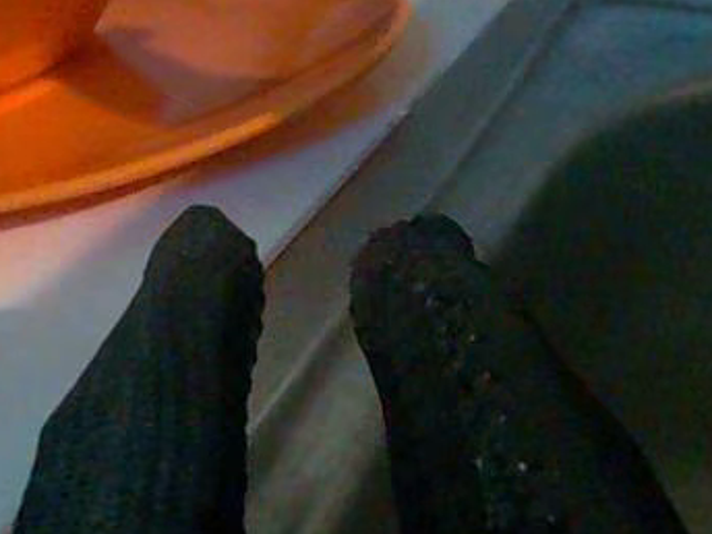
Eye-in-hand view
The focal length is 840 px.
How far does the spot at x=42, y=19 lie from the point of view of this shot?
Answer: I'd estimate 6.8 inches.
Work out which of the spot at x=448, y=108 and the spot at x=609, y=46 is closer to the camera.
Answer: Closer: the spot at x=448, y=108
From the camera's viewpoint, is the spot at x=450, y=114 closer in than the spot at x=141, y=402? Answer yes or no.
Answer: No.
Work out how far the spot at x=609, y=46 is from the spot at x=518, y=83.
Answer: roughly 1.5 inches
What's the range from the camera to the spot at x=518, y=83?
Answer: That's 8.3 inches.
How far does the spot at x=48, y=530 lie from the point of view of this shot?
Answer: About 2.4 inches from the camera.
